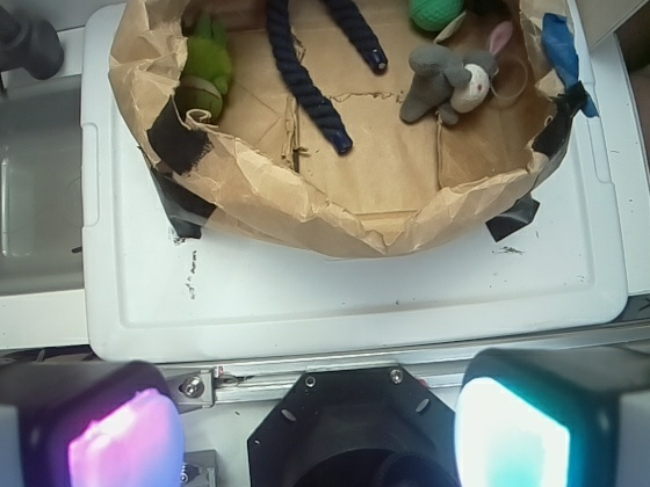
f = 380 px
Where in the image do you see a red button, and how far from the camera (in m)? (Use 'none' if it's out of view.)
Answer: none
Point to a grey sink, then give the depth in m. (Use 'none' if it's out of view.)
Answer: <16, 198>, 0.382 m
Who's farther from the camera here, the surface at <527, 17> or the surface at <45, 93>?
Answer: surface at <45, 93>
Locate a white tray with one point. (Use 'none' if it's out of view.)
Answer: <360, 297>
